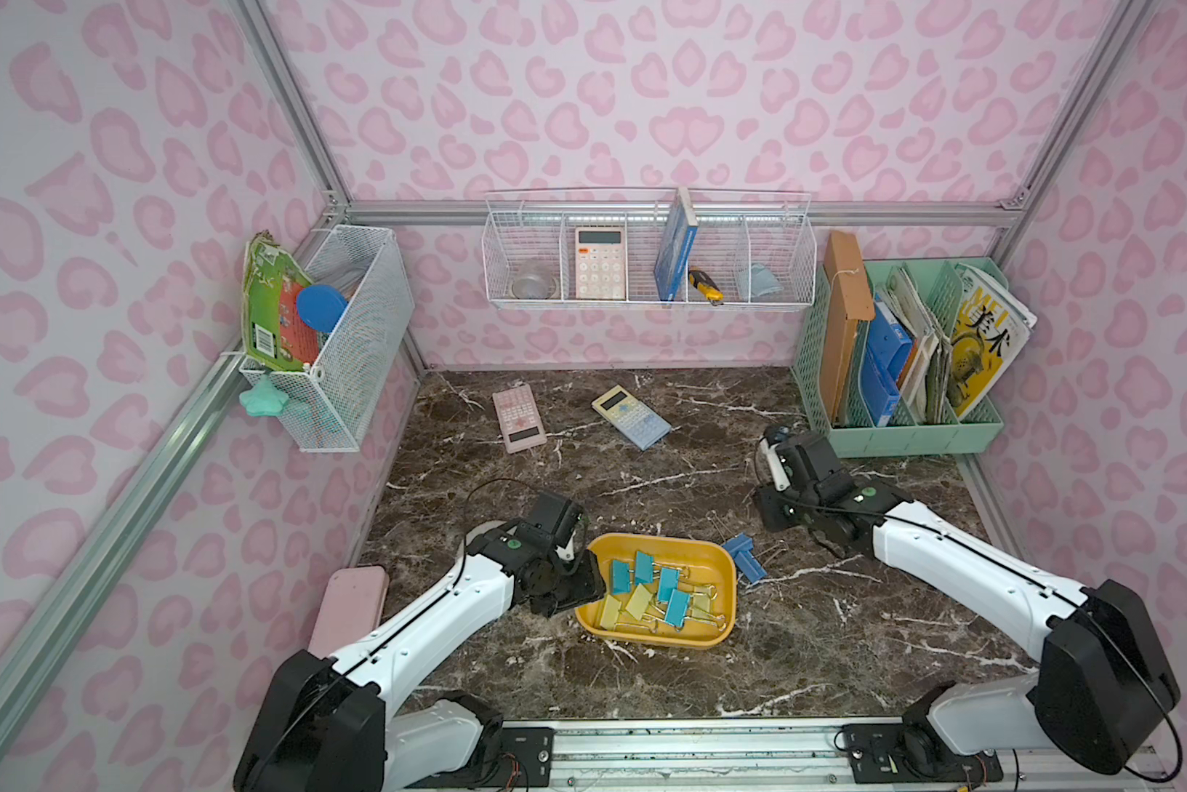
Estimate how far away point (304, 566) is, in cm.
88.6
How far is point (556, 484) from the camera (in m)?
1.04
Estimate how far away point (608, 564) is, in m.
0.92
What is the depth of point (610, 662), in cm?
83.4
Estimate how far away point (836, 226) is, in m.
1.02
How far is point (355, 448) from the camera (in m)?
0.81
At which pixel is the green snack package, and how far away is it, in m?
(274, 328), 0.716 m
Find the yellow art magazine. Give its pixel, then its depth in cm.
(983, 352), 100.9 cm
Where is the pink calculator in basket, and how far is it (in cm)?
(599, 253), 95.9 cm
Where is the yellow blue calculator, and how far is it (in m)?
(621, 407), 1.142 m
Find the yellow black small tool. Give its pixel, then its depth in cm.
(711, 291), 94.3 cm
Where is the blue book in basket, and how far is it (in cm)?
(678, 236), 87.5 cm
